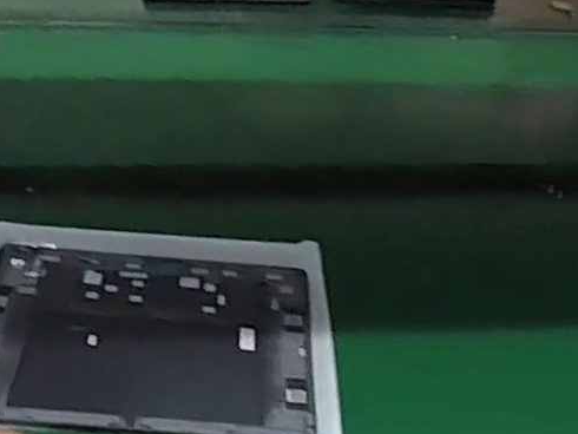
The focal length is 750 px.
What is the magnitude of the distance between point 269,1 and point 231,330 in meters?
0.583

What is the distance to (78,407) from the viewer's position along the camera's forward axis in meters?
0.508

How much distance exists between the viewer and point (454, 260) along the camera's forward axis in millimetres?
780

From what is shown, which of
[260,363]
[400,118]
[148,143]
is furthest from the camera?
[400,118]

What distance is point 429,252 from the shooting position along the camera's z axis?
783 millimetres

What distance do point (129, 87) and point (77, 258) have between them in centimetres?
27.8

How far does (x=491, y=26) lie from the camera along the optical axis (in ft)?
3.586

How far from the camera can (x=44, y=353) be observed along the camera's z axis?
1.748 feet

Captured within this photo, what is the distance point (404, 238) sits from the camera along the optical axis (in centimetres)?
78.5

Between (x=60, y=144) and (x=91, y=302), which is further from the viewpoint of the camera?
(x=60, y=144)

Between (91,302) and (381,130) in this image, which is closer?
(91,302)

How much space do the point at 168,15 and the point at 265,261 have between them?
1.644 feet

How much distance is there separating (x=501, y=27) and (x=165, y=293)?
71.6 cm

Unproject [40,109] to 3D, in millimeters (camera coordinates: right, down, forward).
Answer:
(-270, -118, 807)

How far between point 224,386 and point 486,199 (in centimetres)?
37.2

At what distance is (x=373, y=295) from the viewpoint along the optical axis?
2.573 feet

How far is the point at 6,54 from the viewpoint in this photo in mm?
874

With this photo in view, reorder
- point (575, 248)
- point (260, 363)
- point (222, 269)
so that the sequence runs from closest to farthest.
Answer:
point (260, 363) < point (222, 269) < point (575, 248)

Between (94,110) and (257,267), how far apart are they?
0.306m

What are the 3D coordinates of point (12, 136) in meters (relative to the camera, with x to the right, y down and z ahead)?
(-0.299, -0.088, 0.799)

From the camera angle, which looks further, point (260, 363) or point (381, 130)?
point (381, 130)

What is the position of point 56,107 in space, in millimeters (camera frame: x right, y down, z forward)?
(-254, -119, 809)

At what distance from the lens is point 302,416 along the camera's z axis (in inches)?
20.56
